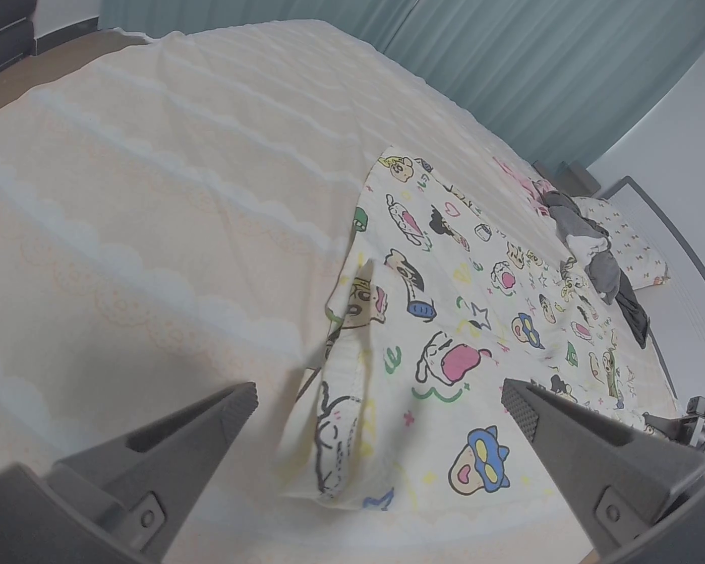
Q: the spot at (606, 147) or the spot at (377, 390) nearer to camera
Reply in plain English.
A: It looks like the spot at (377, 390) is nearer.
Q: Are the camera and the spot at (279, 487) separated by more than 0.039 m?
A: yes
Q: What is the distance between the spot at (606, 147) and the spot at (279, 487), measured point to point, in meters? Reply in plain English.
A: Around 2.457 m, point to point.
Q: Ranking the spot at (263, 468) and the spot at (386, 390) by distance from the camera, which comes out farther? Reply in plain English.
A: Farther: the spot at (386, 390)
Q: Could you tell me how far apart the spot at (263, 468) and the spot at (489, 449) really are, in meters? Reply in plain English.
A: 0.125 m
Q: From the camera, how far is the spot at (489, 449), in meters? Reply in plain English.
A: That's 0.130 m.
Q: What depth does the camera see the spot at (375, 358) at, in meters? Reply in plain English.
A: Close to 0.121 m.
